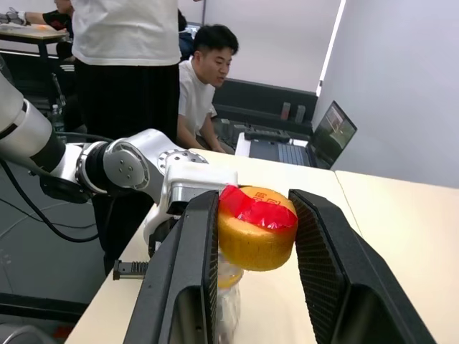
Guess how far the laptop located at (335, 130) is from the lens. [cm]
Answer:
93.1 centimeters
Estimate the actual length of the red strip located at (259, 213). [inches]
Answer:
1.0 inches
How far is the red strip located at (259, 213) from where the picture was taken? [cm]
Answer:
8.6 centimeters
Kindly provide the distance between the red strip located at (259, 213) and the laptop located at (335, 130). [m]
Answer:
0.926 meters
